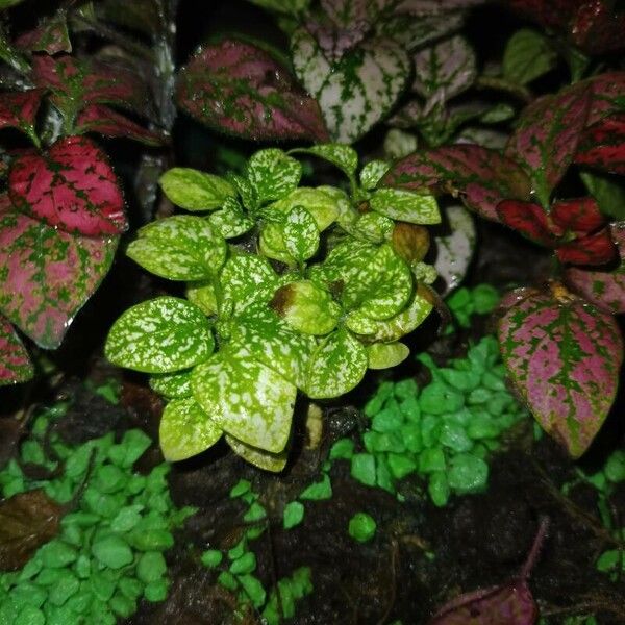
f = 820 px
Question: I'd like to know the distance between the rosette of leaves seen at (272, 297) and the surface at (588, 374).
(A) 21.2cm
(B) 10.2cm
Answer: (B) 10.2cm

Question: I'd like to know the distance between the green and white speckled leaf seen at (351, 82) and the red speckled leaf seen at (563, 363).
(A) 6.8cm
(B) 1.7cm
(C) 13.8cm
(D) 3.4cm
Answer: (C) 13.8cm

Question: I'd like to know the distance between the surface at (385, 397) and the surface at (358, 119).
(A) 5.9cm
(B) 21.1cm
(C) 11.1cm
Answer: (C) 11.1cm

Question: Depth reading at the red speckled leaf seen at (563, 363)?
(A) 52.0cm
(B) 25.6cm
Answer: (B) 25.6cm

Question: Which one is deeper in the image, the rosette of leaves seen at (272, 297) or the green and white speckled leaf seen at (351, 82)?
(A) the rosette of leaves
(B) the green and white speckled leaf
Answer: (B) the green and white speckled leaf

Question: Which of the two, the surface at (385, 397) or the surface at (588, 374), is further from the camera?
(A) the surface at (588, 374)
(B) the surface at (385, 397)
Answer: (B) the surface at (385, 397)

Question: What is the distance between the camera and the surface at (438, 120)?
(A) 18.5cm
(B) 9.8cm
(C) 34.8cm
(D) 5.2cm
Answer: (C) 34.8cm

